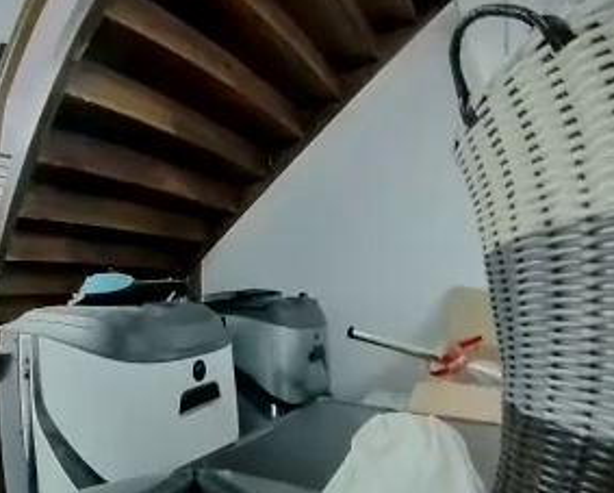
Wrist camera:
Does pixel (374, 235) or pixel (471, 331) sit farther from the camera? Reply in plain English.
Ranking pixel (374, 235) and pixel (471, 331) by depth, the farther comes out as pixel (374, 235).

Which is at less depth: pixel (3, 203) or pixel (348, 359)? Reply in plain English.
Weighing pixel (3, 203) against pixel (348, 359) for camera distance, the nearer is pixel (3, 203).

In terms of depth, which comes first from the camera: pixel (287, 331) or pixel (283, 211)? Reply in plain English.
From the camera's viewpoint, the closer of pixel (287, 331) and pixel (283, 211) is pixel (287, 331).

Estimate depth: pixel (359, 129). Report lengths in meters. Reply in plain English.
Pixel (359, 129) sits 1.71 metres from the camera.

